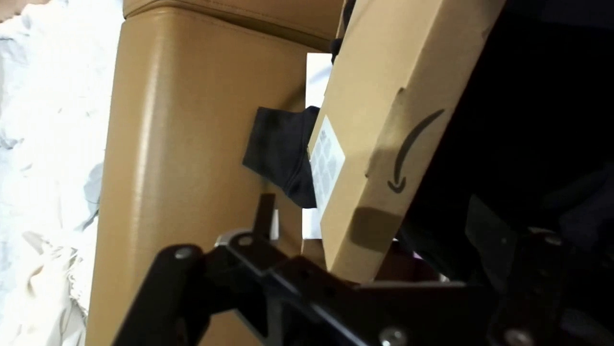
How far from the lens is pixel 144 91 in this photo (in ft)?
1.327

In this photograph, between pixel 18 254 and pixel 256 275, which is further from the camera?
pixel 18 254

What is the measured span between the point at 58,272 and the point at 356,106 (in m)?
0.988

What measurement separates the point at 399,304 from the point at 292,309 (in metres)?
0.028

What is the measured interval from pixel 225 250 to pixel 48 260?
3.488 feet

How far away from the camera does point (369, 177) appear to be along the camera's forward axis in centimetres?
17.3

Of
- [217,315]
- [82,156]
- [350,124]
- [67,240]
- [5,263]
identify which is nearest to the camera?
[350,124]

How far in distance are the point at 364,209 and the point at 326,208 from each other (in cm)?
5.5

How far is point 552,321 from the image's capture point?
2.90 inches

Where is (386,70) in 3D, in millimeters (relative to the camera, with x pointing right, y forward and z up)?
(41, 185, 54)

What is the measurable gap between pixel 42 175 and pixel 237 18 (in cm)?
105.9

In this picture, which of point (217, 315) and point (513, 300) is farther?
point (217, 315)

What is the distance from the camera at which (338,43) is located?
0.401 meters

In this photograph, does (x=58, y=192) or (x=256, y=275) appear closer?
(x=256, y=275)

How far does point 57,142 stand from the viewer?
3.428ft

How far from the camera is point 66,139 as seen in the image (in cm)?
98.1

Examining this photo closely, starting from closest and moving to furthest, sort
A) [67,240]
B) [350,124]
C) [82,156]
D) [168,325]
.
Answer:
1. [168,325]
2. [350,124]
3. [82,156]
4. [67,240]

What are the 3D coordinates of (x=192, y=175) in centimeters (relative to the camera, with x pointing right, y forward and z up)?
(-13.5, 40.6, -0.2)

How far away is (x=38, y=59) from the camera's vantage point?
1.217 m

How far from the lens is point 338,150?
24.0 cm

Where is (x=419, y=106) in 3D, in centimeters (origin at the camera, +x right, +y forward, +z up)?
(5.0, 16.0, 3.1)

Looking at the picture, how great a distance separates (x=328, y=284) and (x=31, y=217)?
142.3 centimetres

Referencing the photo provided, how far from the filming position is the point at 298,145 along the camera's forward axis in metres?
0.406
